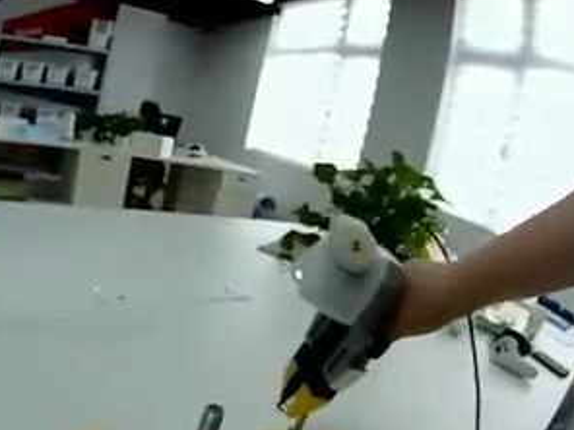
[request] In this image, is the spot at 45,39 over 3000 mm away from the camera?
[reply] yes
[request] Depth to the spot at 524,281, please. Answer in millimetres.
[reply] 304
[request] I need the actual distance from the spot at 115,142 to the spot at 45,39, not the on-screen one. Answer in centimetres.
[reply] 277
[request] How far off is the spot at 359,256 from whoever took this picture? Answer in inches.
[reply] 12
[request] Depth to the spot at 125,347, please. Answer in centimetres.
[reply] 49
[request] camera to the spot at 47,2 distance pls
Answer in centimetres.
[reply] 449
